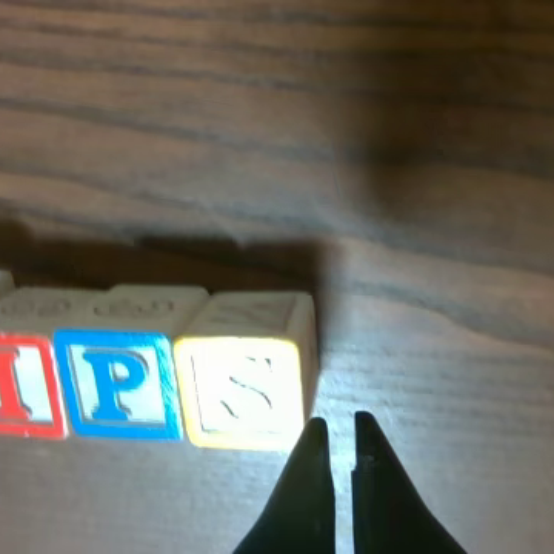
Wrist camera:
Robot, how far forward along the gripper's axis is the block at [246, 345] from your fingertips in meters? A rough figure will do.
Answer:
approximately 0.03 meters
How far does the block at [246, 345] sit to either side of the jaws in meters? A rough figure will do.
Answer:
left 0.02 meters
